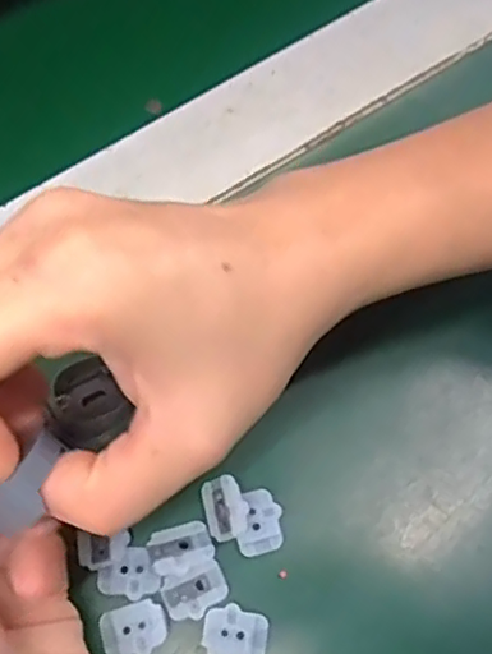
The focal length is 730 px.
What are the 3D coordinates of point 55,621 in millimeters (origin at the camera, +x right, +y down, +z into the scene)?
(-58, 90, 220)

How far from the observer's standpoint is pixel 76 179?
0.311 m

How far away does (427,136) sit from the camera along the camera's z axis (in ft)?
0.774

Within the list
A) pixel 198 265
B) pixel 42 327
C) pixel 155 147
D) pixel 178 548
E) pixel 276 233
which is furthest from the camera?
pixel 155 147

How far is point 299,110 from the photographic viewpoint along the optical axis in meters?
0.328

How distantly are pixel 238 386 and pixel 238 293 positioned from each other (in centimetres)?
2.3

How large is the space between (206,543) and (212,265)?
4.62 inches

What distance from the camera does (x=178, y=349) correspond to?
16.8cm

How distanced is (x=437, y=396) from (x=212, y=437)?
13.1cm

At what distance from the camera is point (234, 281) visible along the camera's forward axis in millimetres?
176

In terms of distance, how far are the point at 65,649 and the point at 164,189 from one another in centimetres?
18.2

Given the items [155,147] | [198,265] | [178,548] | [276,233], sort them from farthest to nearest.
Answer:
[155,147], [178,548], [276,233], [198,265]

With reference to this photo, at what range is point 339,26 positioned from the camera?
1.121 feet

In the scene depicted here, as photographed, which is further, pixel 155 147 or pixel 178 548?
pixel 155 147

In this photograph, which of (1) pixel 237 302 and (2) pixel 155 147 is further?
(2) pixel 155 147

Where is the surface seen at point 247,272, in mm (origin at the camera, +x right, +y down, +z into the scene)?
(0, -13, 180)

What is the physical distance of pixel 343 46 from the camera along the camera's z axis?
33.7 centimetres

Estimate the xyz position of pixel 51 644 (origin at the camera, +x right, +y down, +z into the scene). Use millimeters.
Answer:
(-58, 94, 213)

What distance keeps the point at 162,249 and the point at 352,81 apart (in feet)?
0.655

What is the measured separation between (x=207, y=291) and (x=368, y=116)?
0.184 meters

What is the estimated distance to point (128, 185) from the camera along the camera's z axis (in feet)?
1.008

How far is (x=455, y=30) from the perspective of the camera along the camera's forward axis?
346mm

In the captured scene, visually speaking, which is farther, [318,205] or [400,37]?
[400,37]
